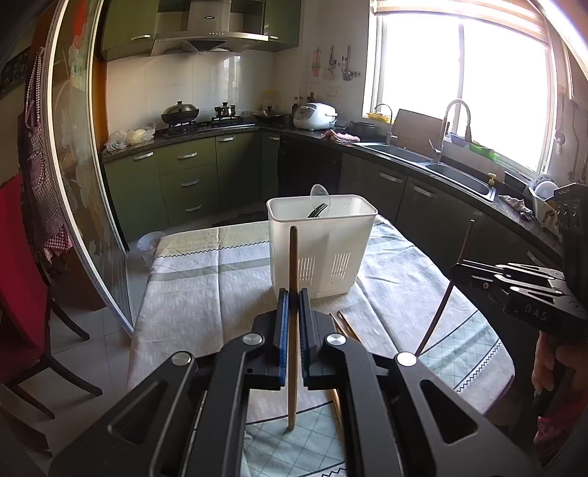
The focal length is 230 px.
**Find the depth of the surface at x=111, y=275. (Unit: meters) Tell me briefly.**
The surface at x=111, y=275 lies at roughly 0.885 m from the camera.

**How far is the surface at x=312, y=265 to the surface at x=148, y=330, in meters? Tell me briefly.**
The surface at x=312, y=265 and the surface at x=148, y=330 are 0.276 m apart.

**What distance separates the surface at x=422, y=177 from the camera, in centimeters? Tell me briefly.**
Seen from the camera, the surface at x=422, y=177 lies at a depth of 83.1 cm.

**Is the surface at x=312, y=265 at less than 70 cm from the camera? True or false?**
true

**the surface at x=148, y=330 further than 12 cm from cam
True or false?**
true

